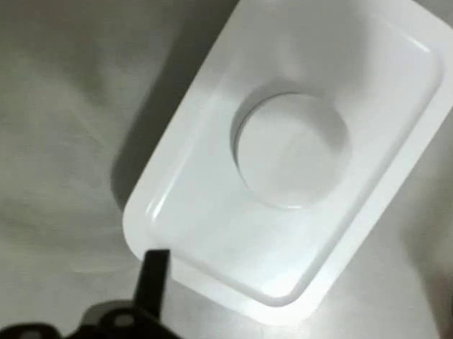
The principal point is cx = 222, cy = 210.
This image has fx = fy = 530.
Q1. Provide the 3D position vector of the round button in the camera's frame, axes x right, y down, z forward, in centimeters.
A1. (3.8, -3.7, 27.4)

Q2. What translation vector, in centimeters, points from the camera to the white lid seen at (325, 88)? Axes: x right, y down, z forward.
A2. (5.4, -6.2, 26.8)

